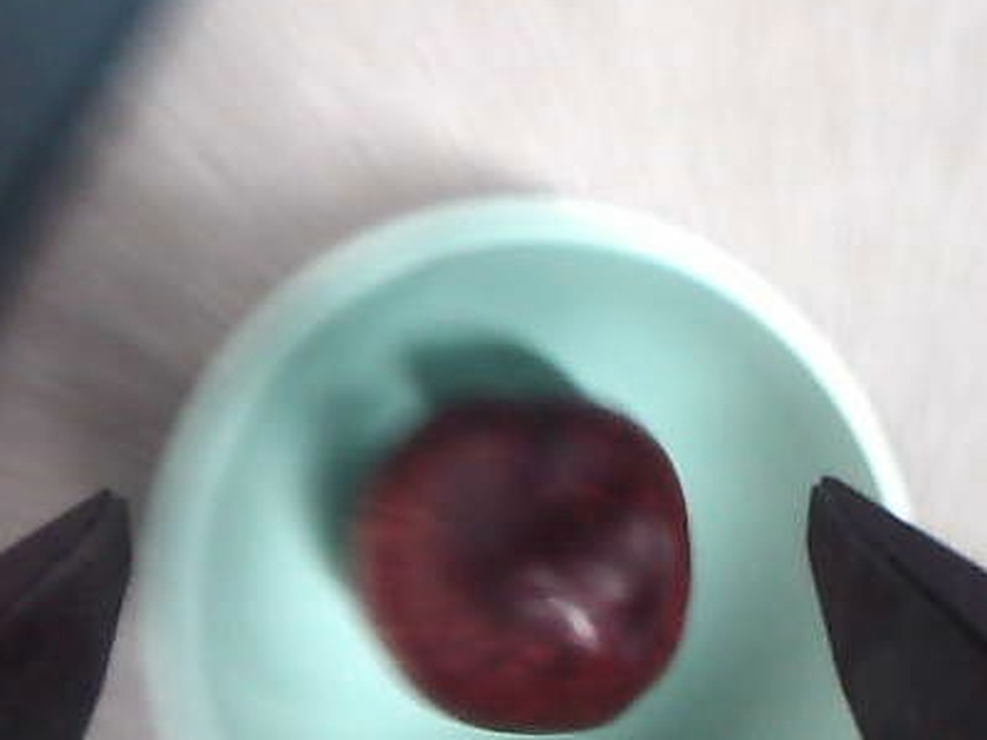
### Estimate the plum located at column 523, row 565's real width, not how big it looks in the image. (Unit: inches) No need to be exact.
Somewhere near 2 inches.

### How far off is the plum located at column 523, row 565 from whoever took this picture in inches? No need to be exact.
Its depth is about 7 inches.

